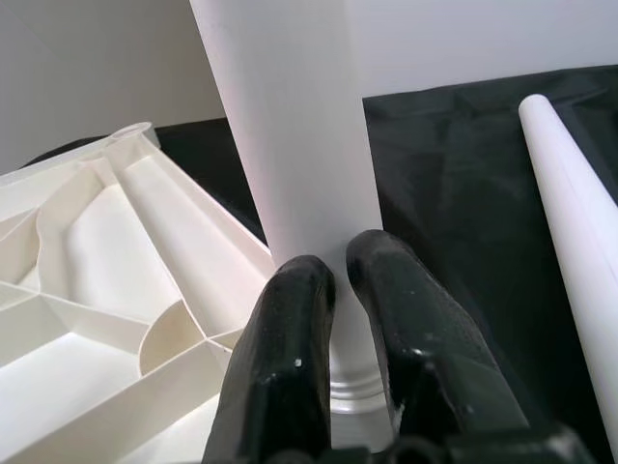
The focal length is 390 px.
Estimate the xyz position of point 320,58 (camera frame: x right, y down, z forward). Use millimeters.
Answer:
(2, -37, 85)

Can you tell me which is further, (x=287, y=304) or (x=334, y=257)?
(x=334, y=257)

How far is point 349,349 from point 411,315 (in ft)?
0.16

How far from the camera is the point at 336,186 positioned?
0.10 meters

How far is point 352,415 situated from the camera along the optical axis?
0.11 meters

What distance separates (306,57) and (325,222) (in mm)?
38

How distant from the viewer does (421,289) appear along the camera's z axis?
6.7 cm

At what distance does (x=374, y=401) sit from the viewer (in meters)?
0.11

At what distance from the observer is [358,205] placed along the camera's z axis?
98mm

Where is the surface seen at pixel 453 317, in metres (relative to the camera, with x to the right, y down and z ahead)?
(0.023, 0.015, 0.063)

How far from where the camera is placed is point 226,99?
0.09m

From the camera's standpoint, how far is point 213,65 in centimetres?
8.9

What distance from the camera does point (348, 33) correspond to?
0.09 meters

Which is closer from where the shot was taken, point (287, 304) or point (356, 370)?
point (287, 304)

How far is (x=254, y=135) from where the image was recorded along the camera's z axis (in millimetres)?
93

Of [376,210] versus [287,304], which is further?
[376,210]

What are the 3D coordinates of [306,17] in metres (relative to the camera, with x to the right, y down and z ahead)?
(-0.001, -0.043, 0.080)

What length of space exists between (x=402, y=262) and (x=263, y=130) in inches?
1.72

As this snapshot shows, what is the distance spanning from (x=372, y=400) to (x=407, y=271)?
0.174 ft

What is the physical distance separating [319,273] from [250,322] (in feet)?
0.06
